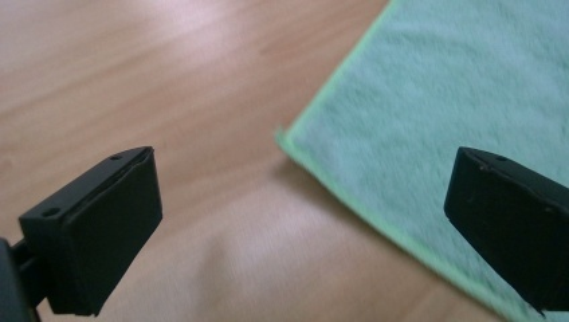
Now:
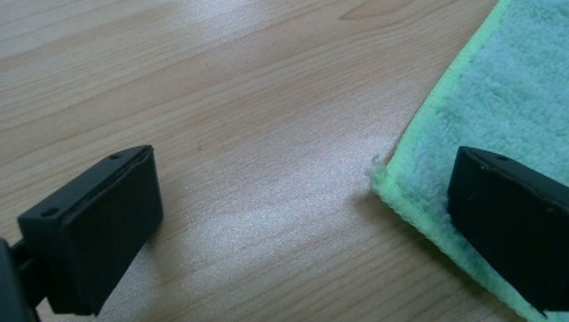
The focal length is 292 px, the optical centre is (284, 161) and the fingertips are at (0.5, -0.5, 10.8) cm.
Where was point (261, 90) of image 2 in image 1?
[206, 105]
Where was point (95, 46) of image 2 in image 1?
[92, 84]
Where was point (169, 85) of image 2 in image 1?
[144, 106]
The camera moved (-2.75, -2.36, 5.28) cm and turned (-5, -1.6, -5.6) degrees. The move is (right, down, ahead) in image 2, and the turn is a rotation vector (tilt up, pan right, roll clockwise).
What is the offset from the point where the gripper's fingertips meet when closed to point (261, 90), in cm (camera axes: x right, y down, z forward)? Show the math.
Same point in image 1: (206, 105)
Lens distortion: small
Corrected for the turn = (206, 105) rotated by (5, 1.6, 5.6) degrees = (220, 71)
Shift in x = 220 - 261 = -41 px
Pixels from centre = 220 - 284 = -64 px
Depth = (focal length * move right - pixels from centre * move ahead) / shift = (292 * (-2.75) - (-64) * 5.28) / (-41) = (-803 - (-337.92)) / (-41) = -465.08 / (-41) = 11.3 cm
Right of the camera = (x - centre x) * depth / focal length = (261 - 284) * 11.3 / 292 = -0.9 cm
Down from the camera = (y - centre y) * depth / focal length = (90 - 161) * 11.3 / 292 = -2.7 cm
Offset = (right, down, depth) - fingertips = (-0.9, -2.7, 11.3) - (0.5, -0.5, 10.8) = (-1.4, -2.2, 0.5) cm
Would the fingertips close on that exact spot? no
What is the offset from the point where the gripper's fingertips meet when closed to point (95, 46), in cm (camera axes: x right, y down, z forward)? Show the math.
Same point in image 1: (92, 84)
Lens distortion: small, but there's too little parallax to triangulate reliably
Estimated depth: about 12.1 cm
Right of the camera = (x - centre x) * depth / focal length = (95 - 284) * 12.1 / 292 = -7.8 cm
Down from the camera = (y - centre y) * depth / focal length = (46 - 161) * 12.1 / 292 = -4.8 cm
Offset = (right, down, depth) - fingertips = (-7.8, -4.8, 12.1) - (0.5, -0.5, 10.8) = (-8.3, -4.3, 1.3) cm
Would the fingertips close on that exact spot? no
